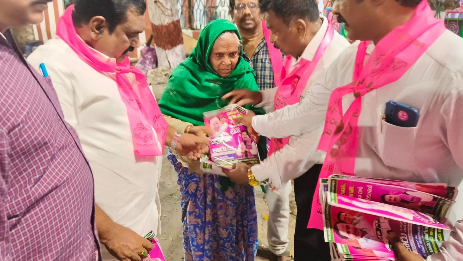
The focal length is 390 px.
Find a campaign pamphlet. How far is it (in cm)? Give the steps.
Pixel: (382, 217)
Opposite edges: (324, 221), (445, 215)
Apparent size = sqrt((445 - 324)^2 + (221 - 215)^2) = 121 px
True size ≈ 30.0 cm
Depth = focal length * true size / apparent size = 390 * 30.0 / 121 = 96.7 cm
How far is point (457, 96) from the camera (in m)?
0.889
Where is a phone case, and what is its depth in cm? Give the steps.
Pixel: (401, 114)
Opposite edges: (385, 109), (418, 120)
Apparent size = sqrt((418 - 385)^2 + (120 - 109)^2) = 35 px
True size ≈ 8.6 cm
Depth = focal length * true size / apparent size = 390 * 8.6 / 35 = 95.8 cm
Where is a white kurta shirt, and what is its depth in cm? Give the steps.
Pixel: (104, 138)
Opposite edges: (54, 39), (155, 233)
Apparent size = sqrt((155 - 54)^2 + (233 - 39)^2) = 219 px
True size ≈ 64.4 cm
Depth = focal length * true size / apparent size = 390 * 64.4 / 219 = 114.7 cm
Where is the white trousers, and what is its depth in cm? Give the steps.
Pixel: (278, 218)
Opposite edges: (276, 255), (288, 181)
Apparent size = sqrt((288 - 276)^2 + (255 - 181)^2) = 75 px
True size ≈ 40.3 cm
Depth = focal length * true size / apparent size = 390 * 40.3 / 75 = 209.6 cm
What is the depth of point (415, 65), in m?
0.973
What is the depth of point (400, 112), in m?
0.975
